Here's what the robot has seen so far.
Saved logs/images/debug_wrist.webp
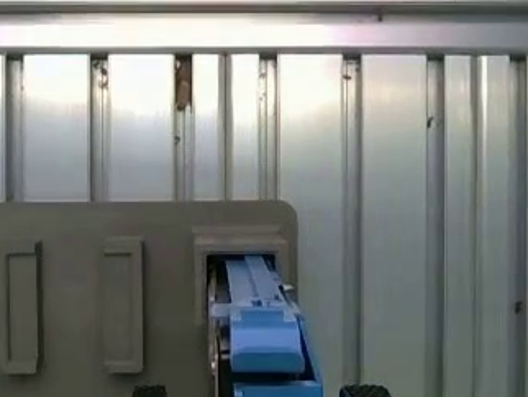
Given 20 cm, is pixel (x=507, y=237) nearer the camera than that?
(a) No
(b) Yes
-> (a) No
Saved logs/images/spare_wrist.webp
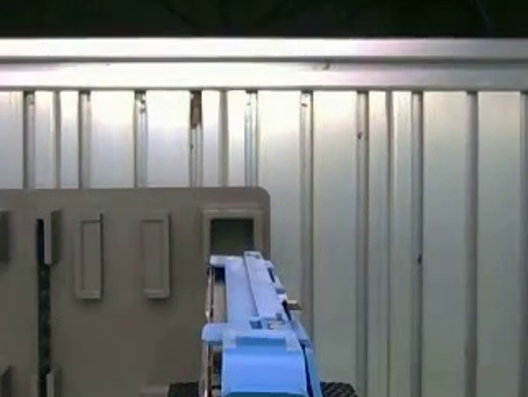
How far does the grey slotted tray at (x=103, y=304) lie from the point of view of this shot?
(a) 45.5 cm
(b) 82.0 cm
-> (a) 45.5 cm
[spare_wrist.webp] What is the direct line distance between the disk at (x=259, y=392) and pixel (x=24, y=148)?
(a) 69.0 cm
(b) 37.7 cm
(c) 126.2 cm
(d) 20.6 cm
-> (b) 37.7 cm
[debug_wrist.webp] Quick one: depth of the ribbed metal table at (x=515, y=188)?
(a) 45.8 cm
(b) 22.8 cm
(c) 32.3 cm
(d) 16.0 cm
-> (c) 32.3 cm
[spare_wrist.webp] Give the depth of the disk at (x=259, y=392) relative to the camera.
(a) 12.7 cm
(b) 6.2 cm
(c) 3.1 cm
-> (a) 12.7 cm
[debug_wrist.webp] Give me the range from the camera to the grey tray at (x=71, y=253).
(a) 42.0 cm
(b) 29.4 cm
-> (b) 29.4 cm
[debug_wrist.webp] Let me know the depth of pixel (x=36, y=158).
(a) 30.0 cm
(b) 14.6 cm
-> (a) 30.0 cm
